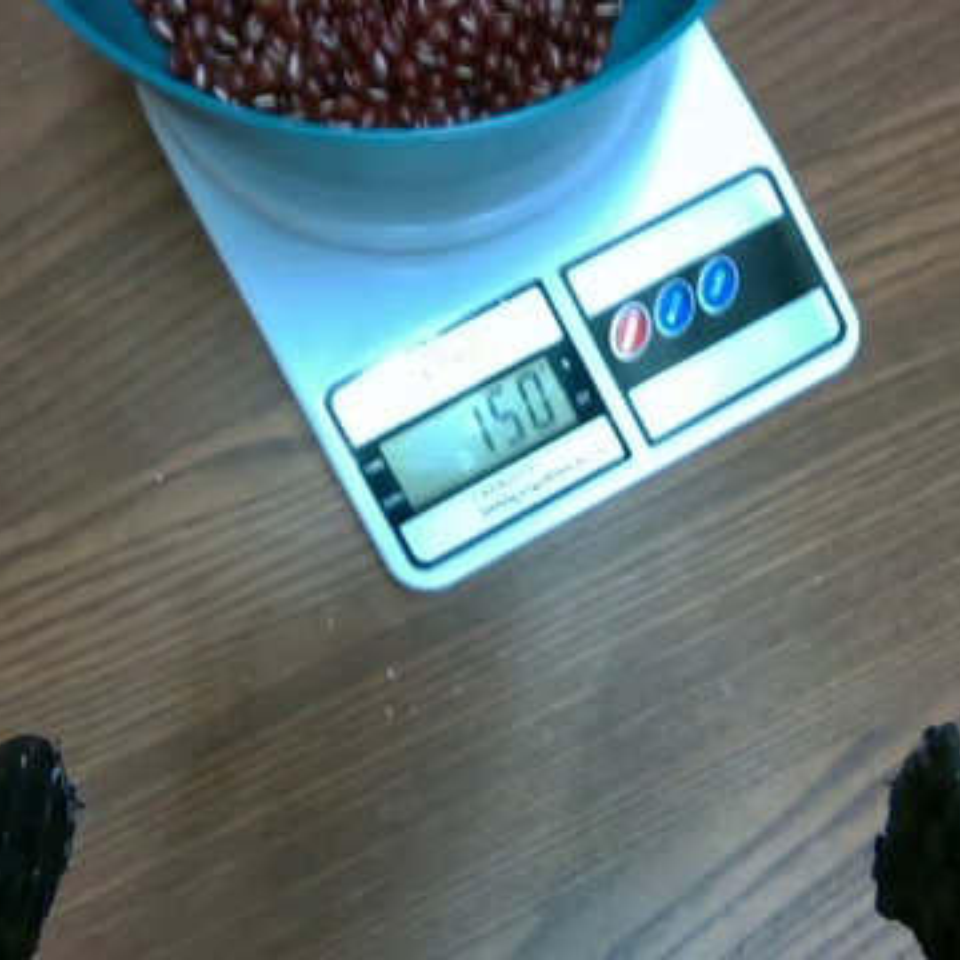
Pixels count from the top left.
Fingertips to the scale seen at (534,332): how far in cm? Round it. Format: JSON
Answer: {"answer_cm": 16}
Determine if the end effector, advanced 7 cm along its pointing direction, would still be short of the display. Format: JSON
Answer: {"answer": true}
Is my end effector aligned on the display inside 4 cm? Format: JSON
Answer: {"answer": true}
